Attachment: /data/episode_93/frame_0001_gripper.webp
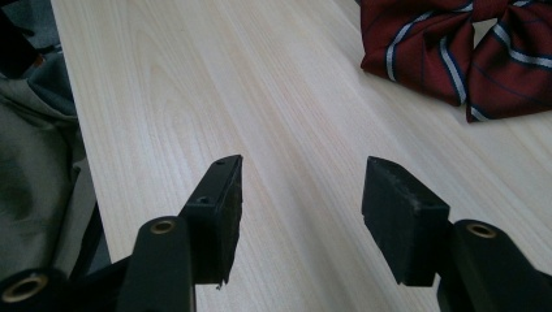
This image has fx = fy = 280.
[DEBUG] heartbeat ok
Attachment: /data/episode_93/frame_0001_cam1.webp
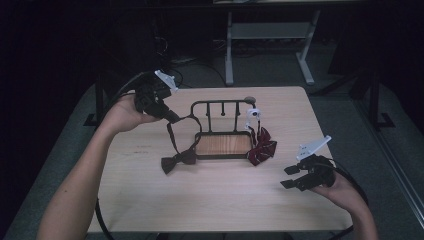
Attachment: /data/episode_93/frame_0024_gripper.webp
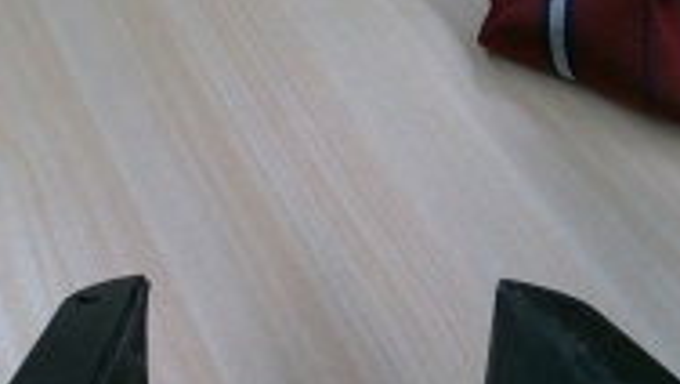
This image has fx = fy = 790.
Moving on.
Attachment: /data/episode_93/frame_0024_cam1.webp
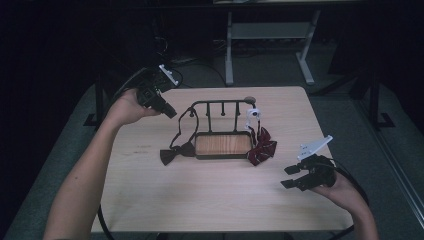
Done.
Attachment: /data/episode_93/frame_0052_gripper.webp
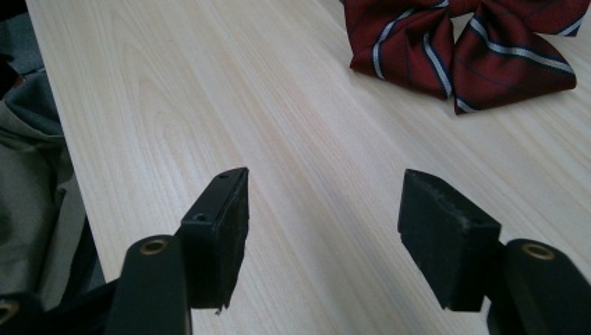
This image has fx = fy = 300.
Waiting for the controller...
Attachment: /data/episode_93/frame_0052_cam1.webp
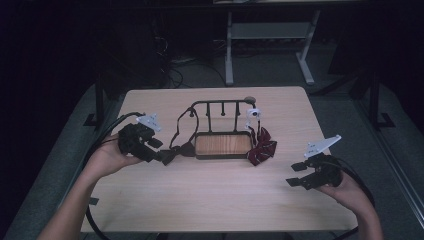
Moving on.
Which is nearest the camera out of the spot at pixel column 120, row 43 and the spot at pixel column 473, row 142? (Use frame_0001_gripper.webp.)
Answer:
the spot at pixel column 473, row 142
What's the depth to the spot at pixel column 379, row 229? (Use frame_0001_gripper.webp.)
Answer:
8.9cm
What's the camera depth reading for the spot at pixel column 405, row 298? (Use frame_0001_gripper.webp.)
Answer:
14.5cm
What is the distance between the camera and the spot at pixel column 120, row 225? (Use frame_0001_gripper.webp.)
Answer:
18.3cm
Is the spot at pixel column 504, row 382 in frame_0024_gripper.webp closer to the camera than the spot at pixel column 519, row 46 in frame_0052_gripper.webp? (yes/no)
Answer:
yes
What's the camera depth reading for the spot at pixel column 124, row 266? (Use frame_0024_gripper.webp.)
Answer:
18.5cm
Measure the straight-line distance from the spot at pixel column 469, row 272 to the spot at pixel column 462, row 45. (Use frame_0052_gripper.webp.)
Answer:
15.3cm
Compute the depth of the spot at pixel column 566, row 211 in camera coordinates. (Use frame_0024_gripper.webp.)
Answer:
18.6cm
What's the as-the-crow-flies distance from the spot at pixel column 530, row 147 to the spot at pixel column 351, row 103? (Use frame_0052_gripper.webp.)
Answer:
10.6cm
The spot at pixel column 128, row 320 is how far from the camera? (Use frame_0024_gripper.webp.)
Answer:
9.2cm
